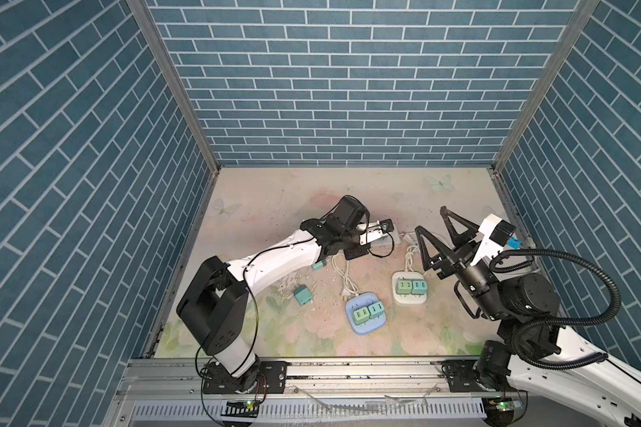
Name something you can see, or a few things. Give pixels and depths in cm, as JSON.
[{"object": "blue square power socket", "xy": [376, 324], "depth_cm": 81.3}]
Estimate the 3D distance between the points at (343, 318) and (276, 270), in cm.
42.2
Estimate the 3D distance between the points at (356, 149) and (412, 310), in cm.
64.2
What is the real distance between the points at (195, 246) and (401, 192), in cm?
76.0
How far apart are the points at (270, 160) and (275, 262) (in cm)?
81.2
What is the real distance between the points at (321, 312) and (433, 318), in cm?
32.4
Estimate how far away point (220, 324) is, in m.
0.434
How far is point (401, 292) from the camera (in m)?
0.858
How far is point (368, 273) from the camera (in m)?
0.939
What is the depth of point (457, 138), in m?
1.167
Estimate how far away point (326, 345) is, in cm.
80.4
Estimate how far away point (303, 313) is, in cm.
86.0
